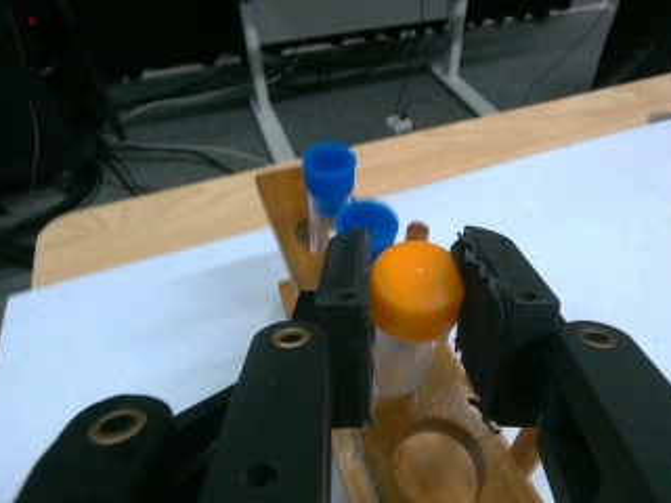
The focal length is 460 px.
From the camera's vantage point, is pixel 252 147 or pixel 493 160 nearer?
pixel 493 160

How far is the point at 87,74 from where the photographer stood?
123.2 centimetres

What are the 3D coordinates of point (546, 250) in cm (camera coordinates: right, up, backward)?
(13.3, 0.1, -27.7)

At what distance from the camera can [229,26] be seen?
6.223ft

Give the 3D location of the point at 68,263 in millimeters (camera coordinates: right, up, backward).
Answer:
(-180, -8, -322)

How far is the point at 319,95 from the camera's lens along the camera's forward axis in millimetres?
1771

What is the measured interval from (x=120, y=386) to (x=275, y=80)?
5.704ft

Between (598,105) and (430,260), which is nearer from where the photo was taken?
(430,260)

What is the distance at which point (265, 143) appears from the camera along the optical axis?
1540 mm

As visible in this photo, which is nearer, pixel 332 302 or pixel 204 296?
pixel 332 302

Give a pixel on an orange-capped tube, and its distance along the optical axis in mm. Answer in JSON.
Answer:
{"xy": [412, 315], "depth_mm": 85}

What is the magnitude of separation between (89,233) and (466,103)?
1.543m

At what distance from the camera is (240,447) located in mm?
52

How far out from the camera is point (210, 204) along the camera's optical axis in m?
0.360

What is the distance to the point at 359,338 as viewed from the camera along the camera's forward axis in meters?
0.076

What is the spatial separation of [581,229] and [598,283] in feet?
0.157

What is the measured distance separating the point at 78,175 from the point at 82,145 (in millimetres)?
139

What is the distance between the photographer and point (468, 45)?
6.798ft
